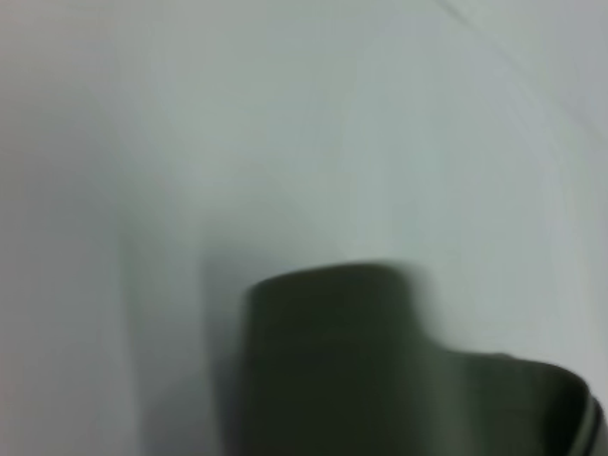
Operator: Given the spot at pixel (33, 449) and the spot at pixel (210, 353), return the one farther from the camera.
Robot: spot at pixel (210, 353)
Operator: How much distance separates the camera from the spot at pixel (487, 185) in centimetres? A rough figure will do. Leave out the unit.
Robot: 45
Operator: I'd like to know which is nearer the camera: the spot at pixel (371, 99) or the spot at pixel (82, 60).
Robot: spot at pixel (82, 60)
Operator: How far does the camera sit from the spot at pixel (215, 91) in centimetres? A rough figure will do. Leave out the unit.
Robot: 28
